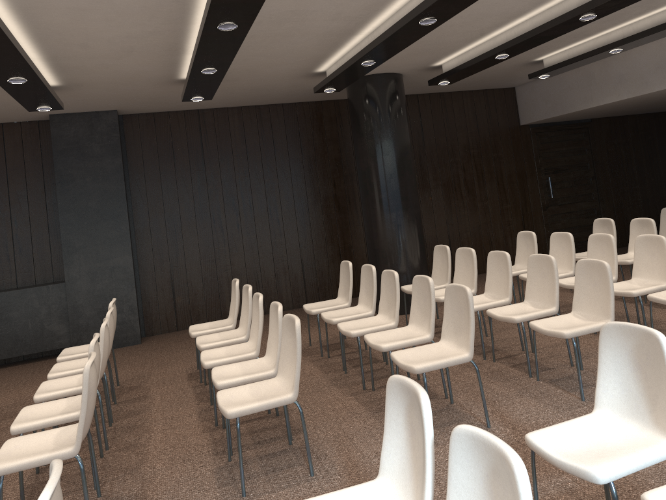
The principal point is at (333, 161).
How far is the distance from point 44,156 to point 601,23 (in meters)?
7.23

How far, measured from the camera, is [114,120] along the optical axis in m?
7.73

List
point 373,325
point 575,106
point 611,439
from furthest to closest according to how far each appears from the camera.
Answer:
point 575,106 > point 373,325 > point 611,439

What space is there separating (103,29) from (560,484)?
4320 mm

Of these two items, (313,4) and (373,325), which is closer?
(313,4)

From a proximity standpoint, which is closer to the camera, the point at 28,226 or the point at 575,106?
the point at 28,226

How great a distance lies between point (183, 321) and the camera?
320 inches

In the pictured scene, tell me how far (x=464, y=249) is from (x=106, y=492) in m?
4.05

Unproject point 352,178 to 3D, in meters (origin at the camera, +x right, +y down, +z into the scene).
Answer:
(0.32, 0.27, 9.13)

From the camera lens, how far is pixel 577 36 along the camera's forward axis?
22.4 feet

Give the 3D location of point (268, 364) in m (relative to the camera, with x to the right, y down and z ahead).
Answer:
(-0.48, 1.50, 4.22)

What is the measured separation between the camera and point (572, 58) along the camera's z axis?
7.26 meters

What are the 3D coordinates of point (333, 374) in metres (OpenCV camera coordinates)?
(0.01, 1.96, 5.26)

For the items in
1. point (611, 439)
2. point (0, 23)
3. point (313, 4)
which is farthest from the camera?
point (313, 4)

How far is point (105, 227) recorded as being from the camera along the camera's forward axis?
24.9 ft

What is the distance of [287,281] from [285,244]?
1.84 feet

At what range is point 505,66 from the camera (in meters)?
8.12

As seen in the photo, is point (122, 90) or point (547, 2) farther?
point (122, 90)

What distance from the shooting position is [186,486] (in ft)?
11.3

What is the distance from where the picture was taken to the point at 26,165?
771 centimetres

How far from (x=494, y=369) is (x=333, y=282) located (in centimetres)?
425

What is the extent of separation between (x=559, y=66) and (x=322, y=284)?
4638mm

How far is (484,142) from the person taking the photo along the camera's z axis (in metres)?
9.95
